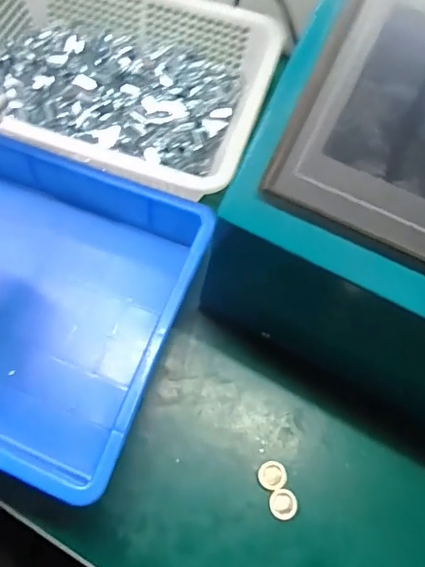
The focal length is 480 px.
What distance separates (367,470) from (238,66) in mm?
419

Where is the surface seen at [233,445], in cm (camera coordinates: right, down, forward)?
(1.6, 13.1, 41.0)

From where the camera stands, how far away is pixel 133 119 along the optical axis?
0.47 meters

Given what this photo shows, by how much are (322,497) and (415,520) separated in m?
0.07

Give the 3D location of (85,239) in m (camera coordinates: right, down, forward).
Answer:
(-0.125, -0.044, 0.460)

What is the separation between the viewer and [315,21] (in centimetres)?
26.6

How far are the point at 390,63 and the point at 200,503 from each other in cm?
33.5

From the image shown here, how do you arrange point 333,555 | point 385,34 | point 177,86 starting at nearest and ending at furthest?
1. point 385,34
2. point 333,555
3. point 177,86

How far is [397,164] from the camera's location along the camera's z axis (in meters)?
0.27

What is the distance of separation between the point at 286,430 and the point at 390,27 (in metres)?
0.30

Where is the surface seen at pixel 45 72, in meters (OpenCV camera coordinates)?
(-0.179, -0.227, 0.479)

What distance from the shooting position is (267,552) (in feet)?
1.25

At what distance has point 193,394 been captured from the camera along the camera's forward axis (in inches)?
16.38

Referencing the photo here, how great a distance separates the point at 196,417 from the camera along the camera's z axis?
41.2cm

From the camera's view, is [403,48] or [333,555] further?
[333,555]

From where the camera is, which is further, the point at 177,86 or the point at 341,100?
the point at 177,86

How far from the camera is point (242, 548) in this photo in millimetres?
381

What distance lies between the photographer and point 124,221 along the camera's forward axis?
46.5 cm

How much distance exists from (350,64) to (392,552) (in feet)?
1.13

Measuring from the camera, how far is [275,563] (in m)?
0.38

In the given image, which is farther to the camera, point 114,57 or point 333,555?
point 114,57

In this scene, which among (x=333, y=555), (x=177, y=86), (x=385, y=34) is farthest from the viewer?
(x=177, y=86)
